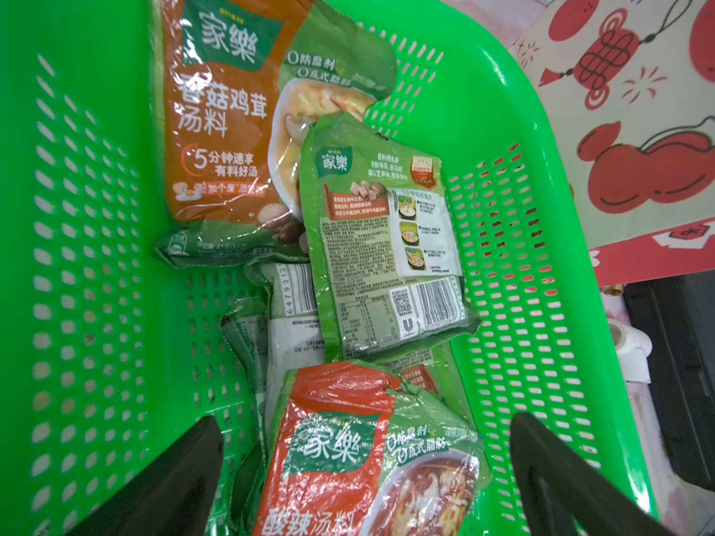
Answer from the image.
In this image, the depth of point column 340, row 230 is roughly 18 centimeters.
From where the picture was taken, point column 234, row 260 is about 17 centimeters away.
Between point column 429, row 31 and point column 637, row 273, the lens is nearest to point column 429, row 31.
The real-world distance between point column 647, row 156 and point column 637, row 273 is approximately 11 centimeters.
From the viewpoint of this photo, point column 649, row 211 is 17 centimeters away.
